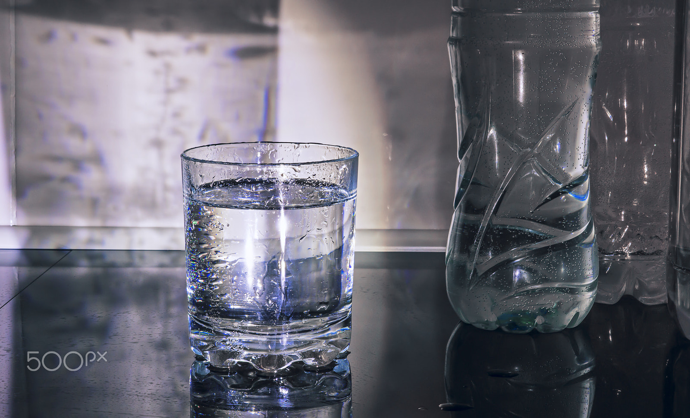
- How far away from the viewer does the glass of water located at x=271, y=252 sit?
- 0.468 m.
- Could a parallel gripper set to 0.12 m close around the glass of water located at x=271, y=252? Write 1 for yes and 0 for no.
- 1
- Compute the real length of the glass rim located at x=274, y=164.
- 0.081 m.
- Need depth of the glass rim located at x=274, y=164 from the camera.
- 0.473 m.
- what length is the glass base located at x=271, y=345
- 0.071 m.
